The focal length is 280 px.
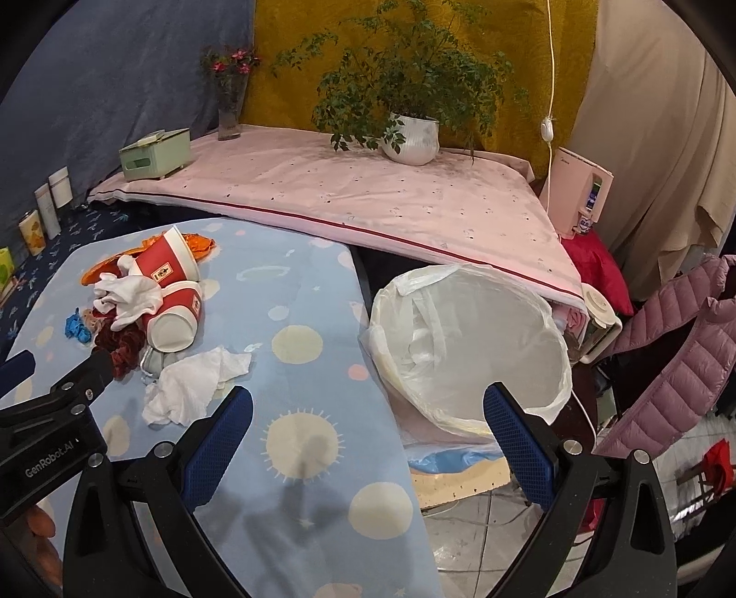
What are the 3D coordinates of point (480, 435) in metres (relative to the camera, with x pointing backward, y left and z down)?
(-0.218, -0.096, 0.109)

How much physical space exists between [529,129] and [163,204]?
104.1 centimetres

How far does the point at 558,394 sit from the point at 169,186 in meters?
0.790

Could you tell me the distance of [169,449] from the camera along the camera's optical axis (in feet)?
0.204

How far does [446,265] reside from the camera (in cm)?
38.6

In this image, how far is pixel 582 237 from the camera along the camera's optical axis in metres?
0.678

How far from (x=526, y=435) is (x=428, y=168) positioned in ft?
2.536

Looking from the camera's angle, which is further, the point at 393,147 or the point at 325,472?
the point at 393,147

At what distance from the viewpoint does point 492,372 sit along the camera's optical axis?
17.05 inches

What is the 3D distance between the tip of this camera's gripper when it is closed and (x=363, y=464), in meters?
0.119

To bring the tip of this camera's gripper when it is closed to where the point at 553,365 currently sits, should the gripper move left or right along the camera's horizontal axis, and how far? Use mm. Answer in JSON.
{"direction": "right", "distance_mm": 229}

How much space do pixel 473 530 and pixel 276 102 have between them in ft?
5.830

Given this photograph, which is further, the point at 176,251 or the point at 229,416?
the point at 176,251

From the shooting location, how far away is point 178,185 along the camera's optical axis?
486 mm

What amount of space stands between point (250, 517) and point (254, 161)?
0.752 meters

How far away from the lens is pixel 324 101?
0.593 meters

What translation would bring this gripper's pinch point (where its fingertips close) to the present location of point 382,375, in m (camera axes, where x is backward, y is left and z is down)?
(-0.131, -0.011, 0.025)

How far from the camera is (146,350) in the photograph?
0.232 metres

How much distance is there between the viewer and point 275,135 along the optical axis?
90.5 cm

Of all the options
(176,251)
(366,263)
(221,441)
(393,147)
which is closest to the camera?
(221,441)

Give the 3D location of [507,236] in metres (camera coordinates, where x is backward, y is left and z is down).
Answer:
(-0.465, -0.250, -0.133)

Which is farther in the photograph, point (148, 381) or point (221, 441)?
point (148, 381)

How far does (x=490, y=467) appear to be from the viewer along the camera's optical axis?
0.428m

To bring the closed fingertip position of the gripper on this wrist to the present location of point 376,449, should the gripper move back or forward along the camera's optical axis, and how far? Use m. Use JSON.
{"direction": "forward", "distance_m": 0.090}

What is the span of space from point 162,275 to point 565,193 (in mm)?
879

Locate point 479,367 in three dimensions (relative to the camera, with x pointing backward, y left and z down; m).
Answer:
(-0.452, -0.185, 0.097)

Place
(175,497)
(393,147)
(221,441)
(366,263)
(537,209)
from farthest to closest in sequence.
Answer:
(393,147), (537,209), (366,263), (221,441), (175,497)
